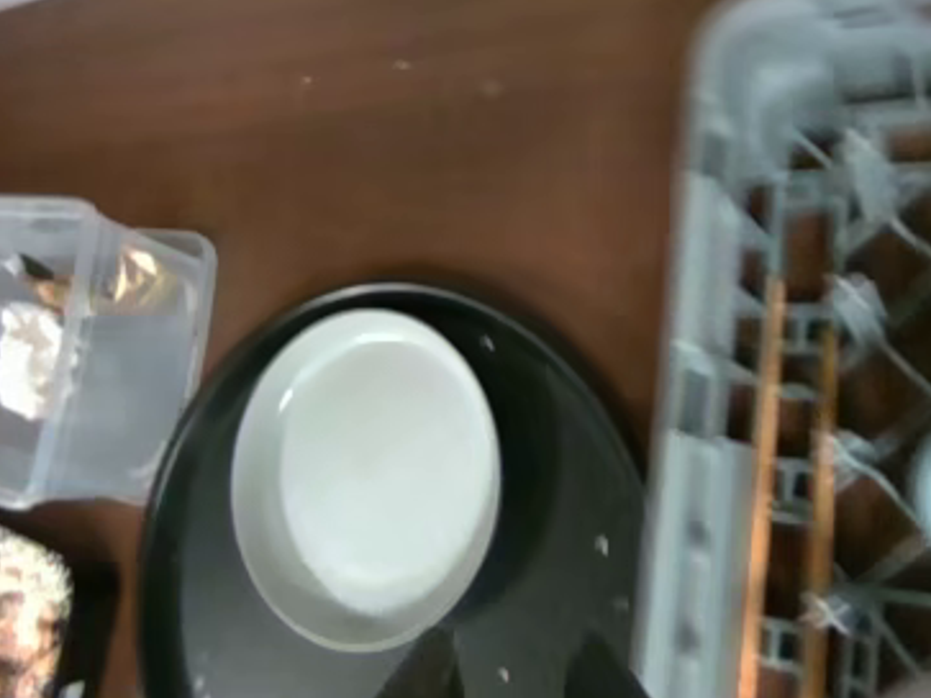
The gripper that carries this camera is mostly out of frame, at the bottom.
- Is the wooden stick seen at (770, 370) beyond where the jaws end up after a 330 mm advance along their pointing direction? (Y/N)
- N.
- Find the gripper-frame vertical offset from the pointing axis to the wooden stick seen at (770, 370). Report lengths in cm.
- 8.1 cm down.
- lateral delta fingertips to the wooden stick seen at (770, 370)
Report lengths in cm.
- 11.6 cm right.
